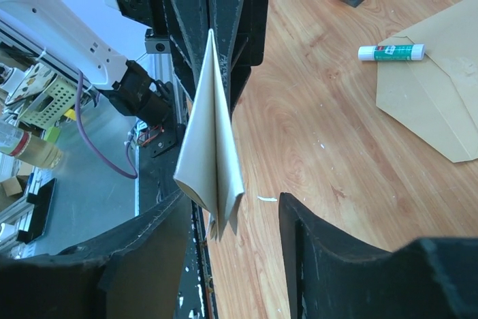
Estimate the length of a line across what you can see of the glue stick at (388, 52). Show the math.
Physical span ≈ 8.3 cm
Endpoints: (358, 52), (424, 52)
Span in pixels = 424 - 358 = 66 px
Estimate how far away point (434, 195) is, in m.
0.308
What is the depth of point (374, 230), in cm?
32.4
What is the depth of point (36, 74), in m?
0.990
